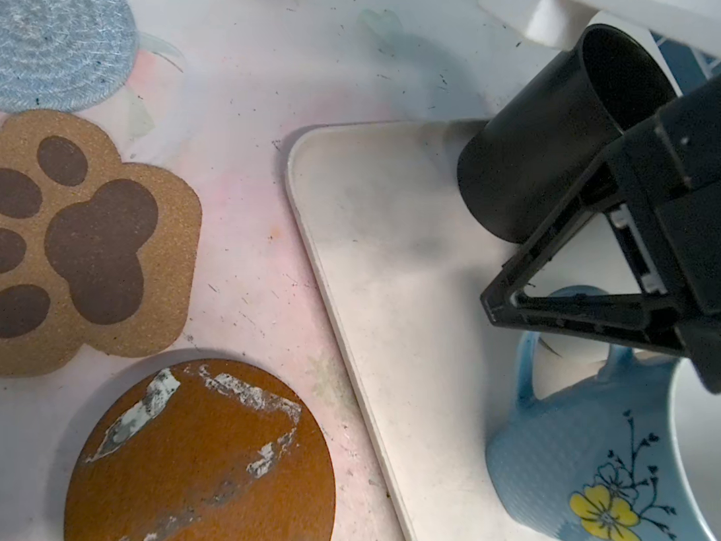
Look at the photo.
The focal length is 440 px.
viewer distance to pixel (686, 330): 128mm
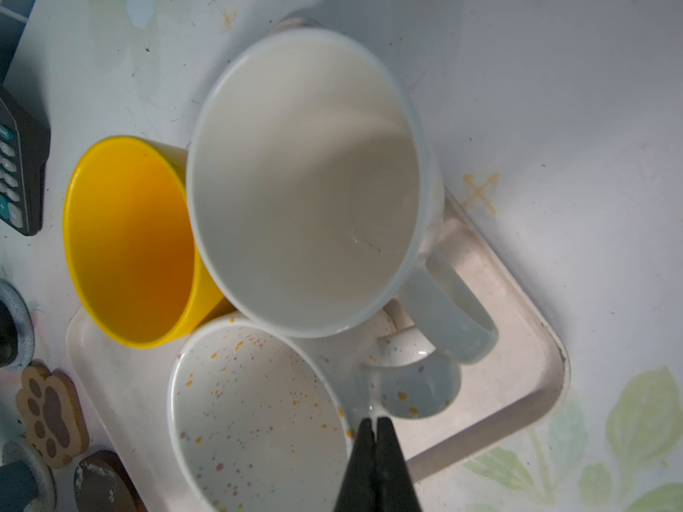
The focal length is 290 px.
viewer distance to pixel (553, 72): 140mm
